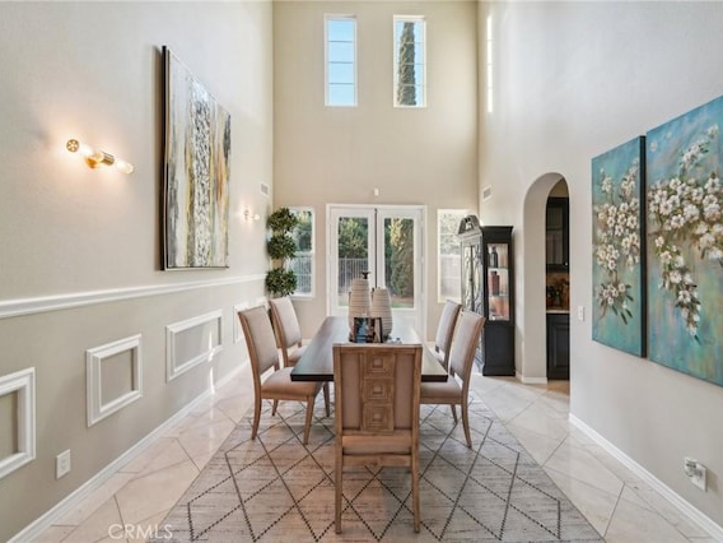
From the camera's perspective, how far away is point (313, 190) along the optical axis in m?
6.48

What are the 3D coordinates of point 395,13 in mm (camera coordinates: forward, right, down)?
(6398, 582, -4374)

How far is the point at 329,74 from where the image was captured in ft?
21.4

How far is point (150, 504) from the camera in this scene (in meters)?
2.24

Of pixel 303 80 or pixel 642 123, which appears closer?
pixel 642 123

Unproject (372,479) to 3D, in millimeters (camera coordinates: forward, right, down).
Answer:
(2442, 74, 1345)

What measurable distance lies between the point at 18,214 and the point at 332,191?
4.85 meters

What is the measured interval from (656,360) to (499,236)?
2595mm

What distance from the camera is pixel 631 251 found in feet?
8.13

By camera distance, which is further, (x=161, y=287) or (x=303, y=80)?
(x=303, y=80)

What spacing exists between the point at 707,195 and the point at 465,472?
2135 mm

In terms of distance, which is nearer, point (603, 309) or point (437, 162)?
point (603, 309)

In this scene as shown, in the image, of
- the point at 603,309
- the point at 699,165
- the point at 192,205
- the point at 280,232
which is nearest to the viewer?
the point at 699,165

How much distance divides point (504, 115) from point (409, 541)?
4.99m

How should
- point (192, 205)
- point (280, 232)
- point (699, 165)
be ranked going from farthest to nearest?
point (280, 232) > point (192, 205) > point (699, 165)

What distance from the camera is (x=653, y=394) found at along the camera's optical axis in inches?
91.9

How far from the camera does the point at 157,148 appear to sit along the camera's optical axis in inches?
121

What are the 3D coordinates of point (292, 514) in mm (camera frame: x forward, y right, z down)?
(2117, -382, 1349)

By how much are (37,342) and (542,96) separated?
4.55 meters

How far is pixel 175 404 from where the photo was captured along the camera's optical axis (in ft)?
11.0

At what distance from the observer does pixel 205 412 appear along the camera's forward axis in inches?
141

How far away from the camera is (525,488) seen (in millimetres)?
2320

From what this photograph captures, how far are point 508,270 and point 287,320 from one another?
8.98 ft
